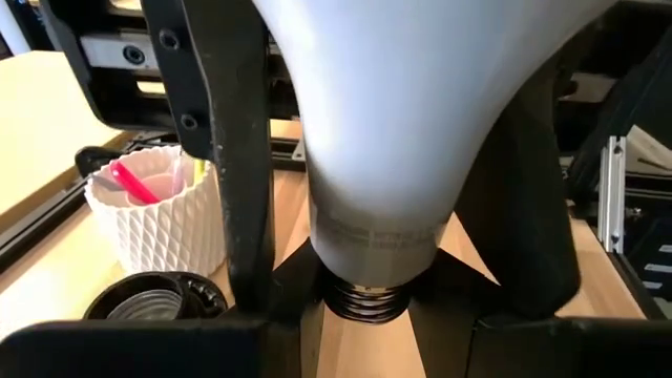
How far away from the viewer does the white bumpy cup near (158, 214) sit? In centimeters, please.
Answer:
30.6 centimeters
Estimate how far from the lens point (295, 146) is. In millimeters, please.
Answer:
584 millimeters
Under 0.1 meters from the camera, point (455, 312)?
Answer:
yes
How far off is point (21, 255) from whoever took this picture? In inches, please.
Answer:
16.2 inches
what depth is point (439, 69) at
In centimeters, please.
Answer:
4.9 centimeters
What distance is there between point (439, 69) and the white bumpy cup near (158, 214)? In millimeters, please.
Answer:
314 millimeters
